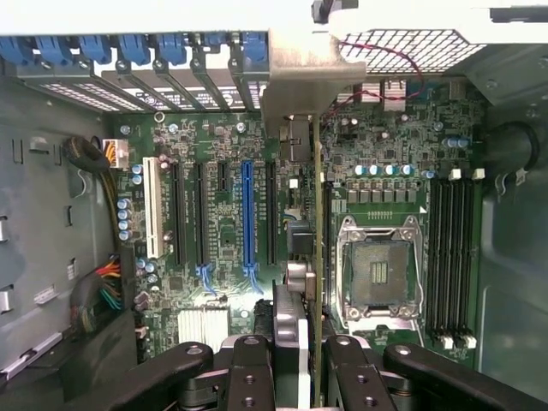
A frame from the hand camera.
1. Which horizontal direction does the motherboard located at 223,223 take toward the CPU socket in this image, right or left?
right
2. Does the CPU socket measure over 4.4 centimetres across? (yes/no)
Yes.
